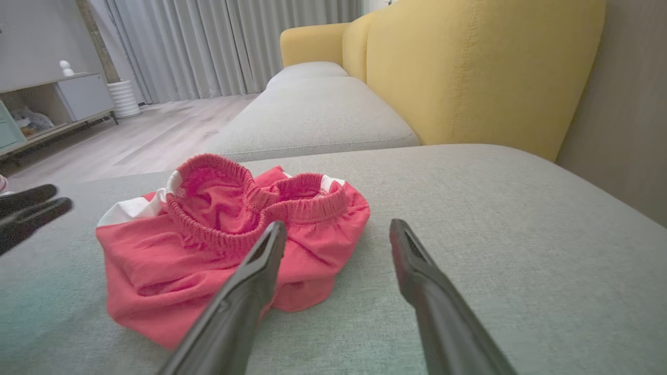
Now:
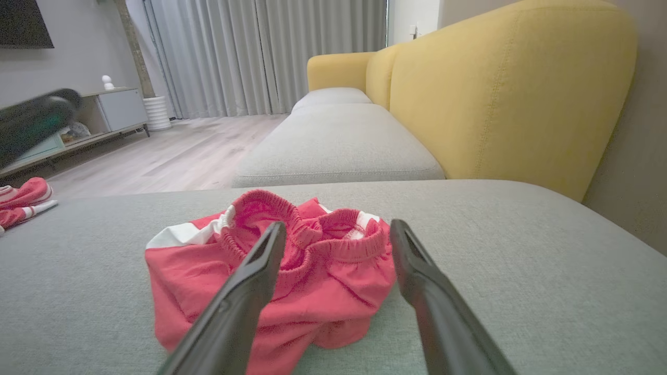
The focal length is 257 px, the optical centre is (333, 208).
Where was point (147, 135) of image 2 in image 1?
[115, 123]
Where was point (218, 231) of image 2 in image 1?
[164, 199]
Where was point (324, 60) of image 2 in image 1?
[298, 33]
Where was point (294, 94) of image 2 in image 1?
[268, 72]
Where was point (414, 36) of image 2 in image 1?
[389, 2]
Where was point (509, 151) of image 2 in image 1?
[482, 114]
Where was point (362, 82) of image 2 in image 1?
[338, 55]
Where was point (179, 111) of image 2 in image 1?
[148, 96]
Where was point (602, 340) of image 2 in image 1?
[565, 285]
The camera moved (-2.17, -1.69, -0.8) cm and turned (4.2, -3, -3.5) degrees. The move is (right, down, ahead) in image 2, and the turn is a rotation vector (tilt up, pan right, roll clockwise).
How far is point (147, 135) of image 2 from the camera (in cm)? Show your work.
Same point in image 1: (115, 123)
Lens distortion: small
Without the rotation = (115, 123) rotated by (-4.2, 3, 3.5) degrees = (146, 135)
Parallax in x = 146 - 147 = -1 px, too small to triangulate
Depth by eye ≈ 272.7 cm
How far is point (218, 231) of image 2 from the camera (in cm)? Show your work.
Same point in image 1: (164, 199)
Lens distortion: small
Without the rotation = (164, 199) rotated by (-4.2, 3, 3.5) degrees = (183, 208)
Parallax in x = 183 - 218 = -35 px
Pixels from centre = 183 - 333 = -150 px
Depth = (focal length · move right - pixels from centre · move ahead) / parallax = (257 · (-2.17) - (-150) · (-0.8)) / (-35) = (-557.69 - 120) / (-35) = -677.69 / (-35) = 19.4 cm
